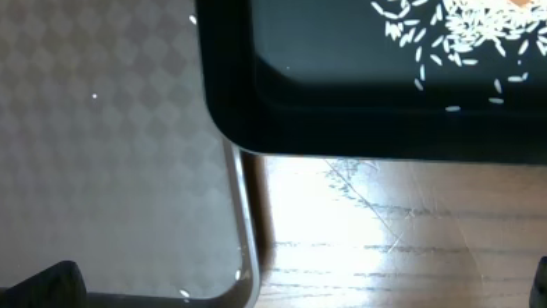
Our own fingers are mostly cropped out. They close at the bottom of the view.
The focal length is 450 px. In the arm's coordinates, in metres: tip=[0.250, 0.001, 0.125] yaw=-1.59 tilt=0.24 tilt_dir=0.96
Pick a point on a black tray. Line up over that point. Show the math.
Black tray: at (311, 92)
Going straight down, the gripper lands at: (353, 135)
Gap right in the image ≈ -0.023 m
Gap up in the image ≈ 0.015 m
Image right, in the arm's axes = (cos(yaw), sin(yaw)) = (cos(-1.59), sin(-1.59)) = (-0.019, -1.000)
Image up, in the arm's axes = (-sin(yaw), cos(yaw)) = (1.000, -0.019)
Move = gap right · image right + gap up · image up = -0.023 · (-0.019, -1.000) + 0.015 · (1.000, -0.019) = (0.015, 0.023) m
Goal = tip + move = (0.250, 0.001) + (0.015, 0.023) = (0.265, 0.024) m
Length of the move = √(0.015² + 0.023²) = 0.027 m
Already lined up (within 0.02 m)? 0.027 ≥ 0.02, so no
